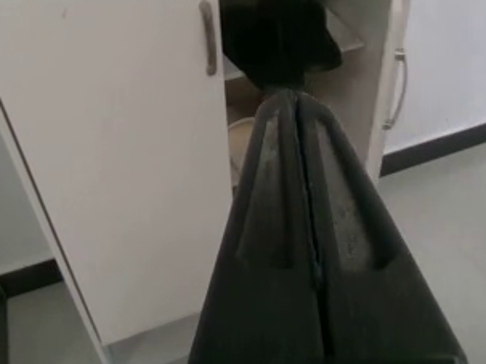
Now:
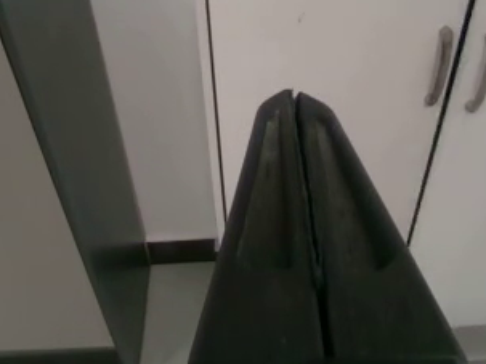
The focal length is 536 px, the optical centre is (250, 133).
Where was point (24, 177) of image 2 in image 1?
out of view
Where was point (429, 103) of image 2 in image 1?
[210, 73]
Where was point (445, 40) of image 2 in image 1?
[206, 13]
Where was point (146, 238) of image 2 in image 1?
out of view
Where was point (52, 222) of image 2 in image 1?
out of view
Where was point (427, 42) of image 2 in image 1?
[192, 18]
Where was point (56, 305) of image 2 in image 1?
out of view
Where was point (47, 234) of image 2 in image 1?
out of view
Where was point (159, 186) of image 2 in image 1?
out of view
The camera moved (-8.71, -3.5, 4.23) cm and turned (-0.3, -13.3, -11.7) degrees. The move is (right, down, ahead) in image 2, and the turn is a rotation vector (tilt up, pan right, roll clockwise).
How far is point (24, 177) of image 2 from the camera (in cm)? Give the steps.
Same point in image 1: out of view, so can't triangulate
Estimated depth ~ 68.3 cm
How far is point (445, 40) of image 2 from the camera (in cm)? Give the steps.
Same point in image 1: (206, 13)
Lens distortion: small
With the camera's turn undone = (206, 13) rotated by (0.3, 13.3, 11.7) degrees = (356, 15)
Parallax in x = 356 - 445 = -89 px
Pixels from centre = 356 - 250 = 106 px
Depth = (focal length * move right - pixels from centre * move ahead) / parallax = (536 * (-8.71) - 106 * 4.23) / (-89) = (-4668.56 - 448.38) / (-89) = -5116.94 / (-89) = 57.5 cm
